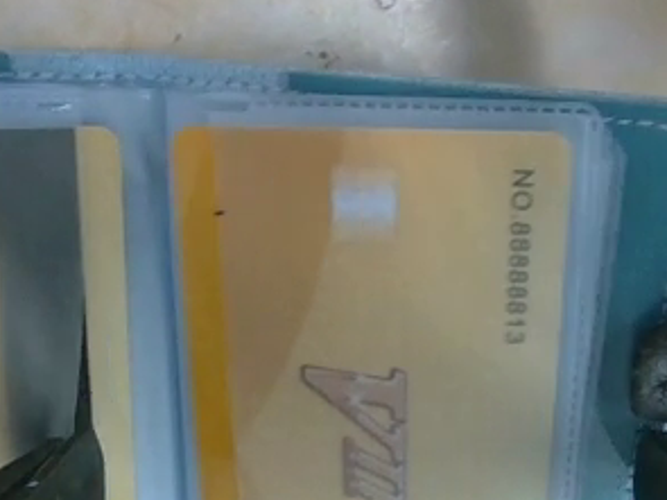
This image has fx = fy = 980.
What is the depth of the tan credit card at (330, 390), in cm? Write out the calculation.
Physical size ≈ 5.4 cm
Edge pixels: (190, 386), (554, 397)
Size in the image = √((554 - 190)² + (397 - 386)²) = 364 px
Distance from the camera = focal length × physical size / size in the image = 980 × 5.4 / 364 = 14.5 cm
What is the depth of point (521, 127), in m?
0.125
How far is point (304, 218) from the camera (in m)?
0.135
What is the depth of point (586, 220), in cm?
12.9
